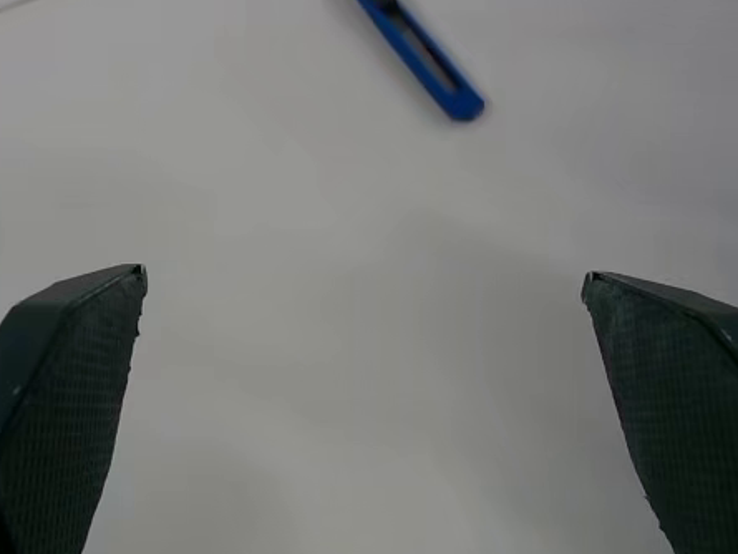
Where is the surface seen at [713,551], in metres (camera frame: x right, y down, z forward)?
(0.037, 0.030, 0.074)

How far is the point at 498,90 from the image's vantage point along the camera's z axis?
0.224 metres

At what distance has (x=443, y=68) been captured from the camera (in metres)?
0.234

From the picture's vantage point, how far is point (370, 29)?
0.847 ft

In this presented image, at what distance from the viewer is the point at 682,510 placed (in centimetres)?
8.0

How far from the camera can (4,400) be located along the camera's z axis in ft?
0.196

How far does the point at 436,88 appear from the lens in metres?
0.226

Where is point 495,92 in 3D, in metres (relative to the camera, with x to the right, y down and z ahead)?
(0.043, -0.064, 0.224)

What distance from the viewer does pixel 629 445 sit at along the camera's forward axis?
0.312 ft

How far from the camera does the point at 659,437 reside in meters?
0.085

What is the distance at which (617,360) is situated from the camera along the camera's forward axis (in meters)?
0.097

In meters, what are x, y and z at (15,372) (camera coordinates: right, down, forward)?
(-0.036, 0.010, 0.063)
